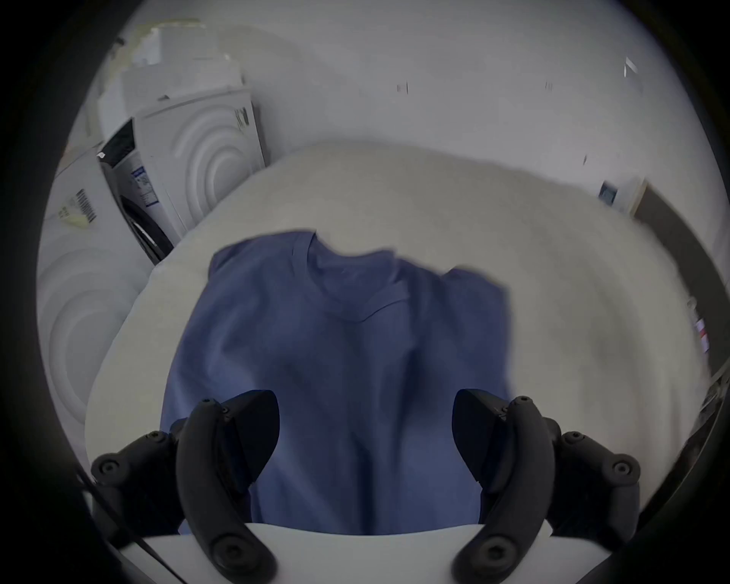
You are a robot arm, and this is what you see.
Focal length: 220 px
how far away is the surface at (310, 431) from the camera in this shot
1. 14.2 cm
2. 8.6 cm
1. 14.2 cm
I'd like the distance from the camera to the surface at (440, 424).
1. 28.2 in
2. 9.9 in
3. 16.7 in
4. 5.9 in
4. 5.9 in
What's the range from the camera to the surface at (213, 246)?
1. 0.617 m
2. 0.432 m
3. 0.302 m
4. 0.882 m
3. 0.302 m
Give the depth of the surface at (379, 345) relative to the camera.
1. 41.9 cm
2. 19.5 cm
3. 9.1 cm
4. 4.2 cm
2. 19.5 cm
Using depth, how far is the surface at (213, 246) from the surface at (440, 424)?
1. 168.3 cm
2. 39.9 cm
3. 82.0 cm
2. 39.9 cm
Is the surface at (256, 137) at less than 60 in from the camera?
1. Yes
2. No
1. Yes
